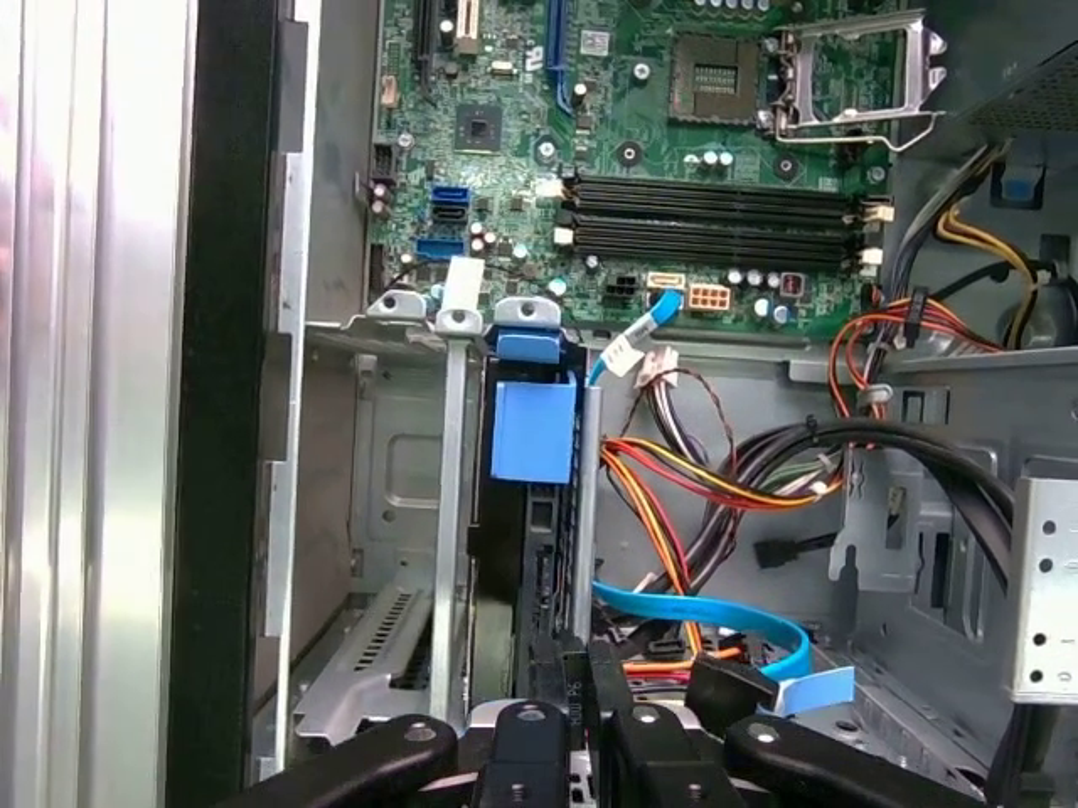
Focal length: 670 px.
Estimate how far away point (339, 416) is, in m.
0.297
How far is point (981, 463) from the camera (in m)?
0.239
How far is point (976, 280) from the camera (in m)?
0.328
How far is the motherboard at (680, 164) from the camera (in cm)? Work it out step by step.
Actual size: about 24.3 cm
Edge pixels: (374, 155), (889, 171)
Size in pixels = sqrt((889 - 374)^2 + (171 - 155)^2) = 515 px
Distance = focal length * actual size / size in pixels = 670 * 24.3 / 515 = 31.6 cm
